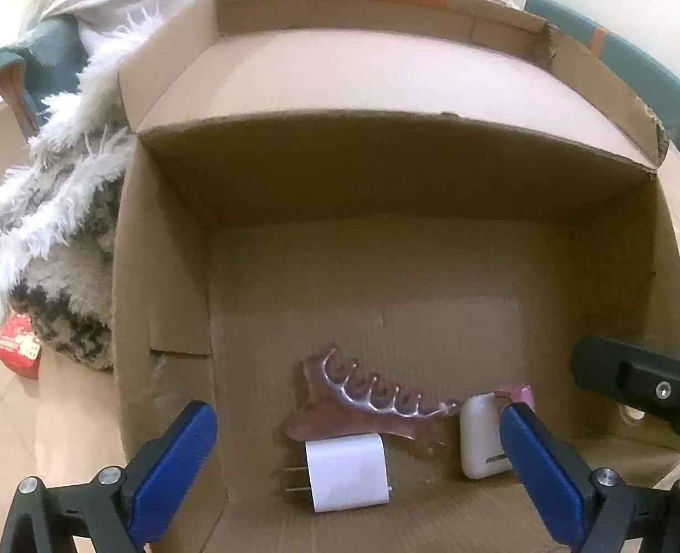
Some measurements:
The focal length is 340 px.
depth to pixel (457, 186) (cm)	18
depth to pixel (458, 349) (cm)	20
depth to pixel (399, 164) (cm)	15
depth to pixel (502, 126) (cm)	12
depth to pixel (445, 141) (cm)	13
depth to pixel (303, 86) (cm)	13
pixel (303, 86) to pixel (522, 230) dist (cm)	19
